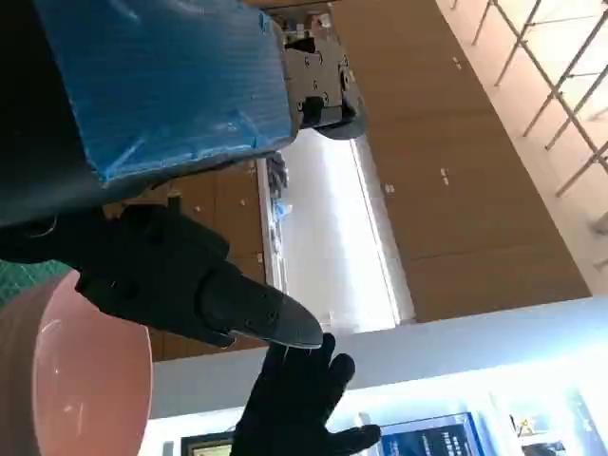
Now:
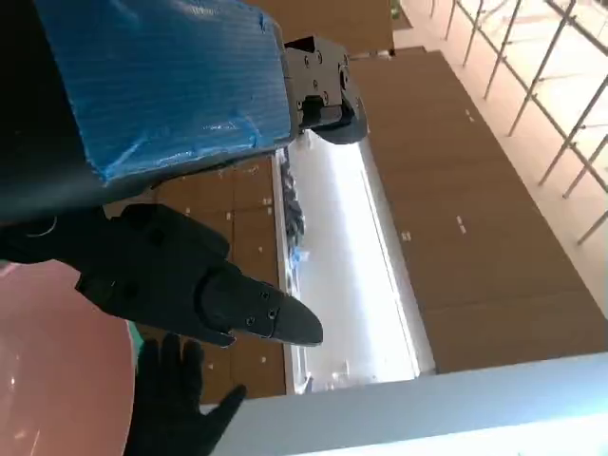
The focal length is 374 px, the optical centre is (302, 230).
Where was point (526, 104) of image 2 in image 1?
[516, 50]
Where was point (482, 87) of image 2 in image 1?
[471, 31]
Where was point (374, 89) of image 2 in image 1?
[360, 33]
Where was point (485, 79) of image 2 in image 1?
[475, 22]
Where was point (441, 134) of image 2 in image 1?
[427, 82]
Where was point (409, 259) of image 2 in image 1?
[393, 212]
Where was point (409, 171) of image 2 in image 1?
[395, 122]
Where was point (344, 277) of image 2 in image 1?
[327, 230]
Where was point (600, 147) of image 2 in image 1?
[586, 97]
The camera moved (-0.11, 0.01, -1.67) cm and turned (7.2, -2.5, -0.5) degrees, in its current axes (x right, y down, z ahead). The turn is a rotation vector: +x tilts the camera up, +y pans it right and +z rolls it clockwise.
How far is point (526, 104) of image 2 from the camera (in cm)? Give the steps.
Same point in image 1: (516, 50)
Lens distortion: small
Without the rotation = (516, 50) rotated by (-7.2, 2.5, 0.5) degrees = (528, 103)
Parallax in x = 528 - 526 = 2 px, too small to triangulate
Depth ~ 240.4 cm
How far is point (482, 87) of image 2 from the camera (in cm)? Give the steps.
Same point in image 1: (471, 31)
Lens distortion: small
Without the rotation = (471, 31) rotated by (-7.2, 2.5, 0.5) degrees = (482, 86)
Parallax in y = 86 - 87 = -1 px, too small to triangulate
Depth ~ 268.4 cm
